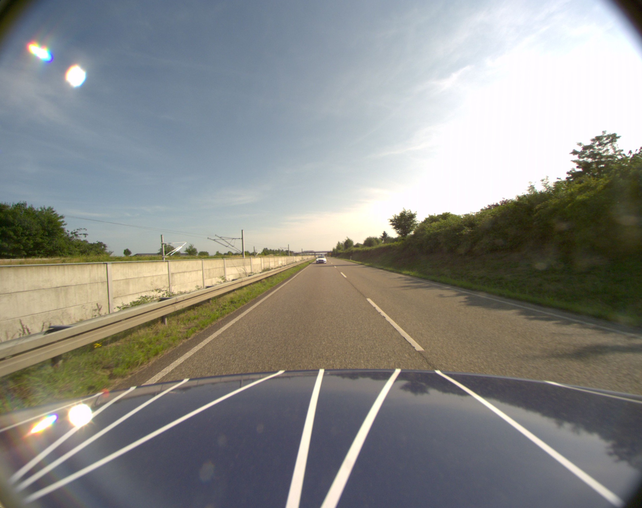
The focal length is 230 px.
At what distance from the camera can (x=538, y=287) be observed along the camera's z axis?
335 inches

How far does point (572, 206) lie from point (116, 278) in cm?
2271

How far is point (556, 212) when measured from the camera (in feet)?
35.3

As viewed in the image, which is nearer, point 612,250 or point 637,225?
point 637,225

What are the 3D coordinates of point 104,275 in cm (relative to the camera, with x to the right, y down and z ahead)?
(-1215, 105, 1260)

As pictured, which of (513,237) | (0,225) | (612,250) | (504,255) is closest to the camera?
(612,250)

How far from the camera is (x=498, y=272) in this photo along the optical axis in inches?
444

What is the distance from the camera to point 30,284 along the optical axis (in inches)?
371

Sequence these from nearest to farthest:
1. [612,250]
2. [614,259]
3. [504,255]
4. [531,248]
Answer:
[614,259] → [612,250] → [531,248] → [504,255]

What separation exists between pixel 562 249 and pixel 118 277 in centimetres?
2295

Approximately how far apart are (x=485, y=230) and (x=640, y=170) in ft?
24.8

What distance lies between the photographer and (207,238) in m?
34.2

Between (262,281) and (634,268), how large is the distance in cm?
1449

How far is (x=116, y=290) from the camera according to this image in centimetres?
1325

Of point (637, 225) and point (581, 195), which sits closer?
point (637, 225)

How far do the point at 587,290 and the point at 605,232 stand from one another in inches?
153

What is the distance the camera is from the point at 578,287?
7.39 metres

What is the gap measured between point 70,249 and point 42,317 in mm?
53903

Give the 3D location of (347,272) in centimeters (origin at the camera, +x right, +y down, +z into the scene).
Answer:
(205, 128, 1806)

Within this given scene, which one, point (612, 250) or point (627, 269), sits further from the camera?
point (612, 250)

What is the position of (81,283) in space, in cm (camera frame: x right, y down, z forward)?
(-1215, 138, 1139)

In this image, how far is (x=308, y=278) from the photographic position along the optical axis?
1621 cm

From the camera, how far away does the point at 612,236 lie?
8.60 meters
